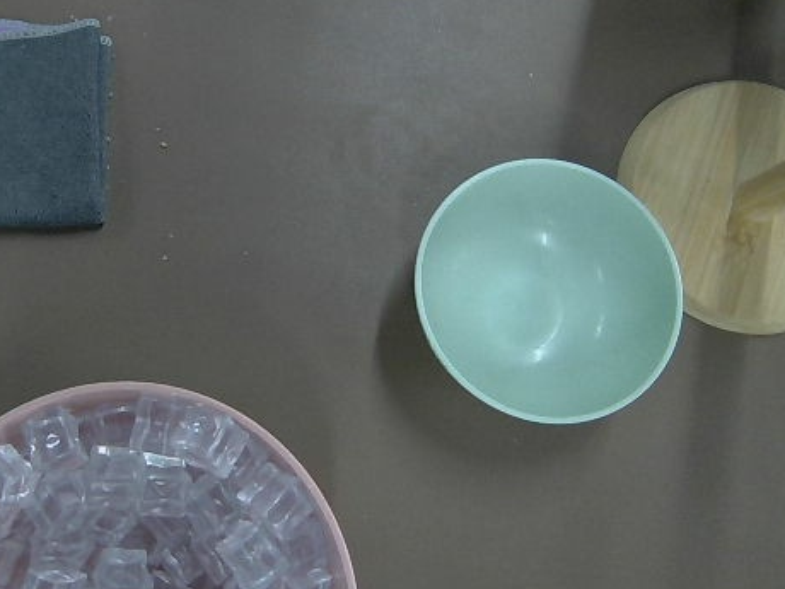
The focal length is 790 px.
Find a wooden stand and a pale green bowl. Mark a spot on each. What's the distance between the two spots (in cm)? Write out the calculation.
Wooden stand: pixel (726, 161), depth ≈ 45.9 cm
Pale green bowl: pixel (550, 282), depth ≈ 44.2 cm
Gap across the image ≈ 12.9 cm
Depth gap = 45.9 - 44.2 = 1.7 cm
Straight-line distance = √(gap across the image² + depth gap²) = √(12.9² + 1.7²) = 13.0 cm
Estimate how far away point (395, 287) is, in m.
0.450
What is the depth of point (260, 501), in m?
0.344
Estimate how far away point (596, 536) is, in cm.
42.4
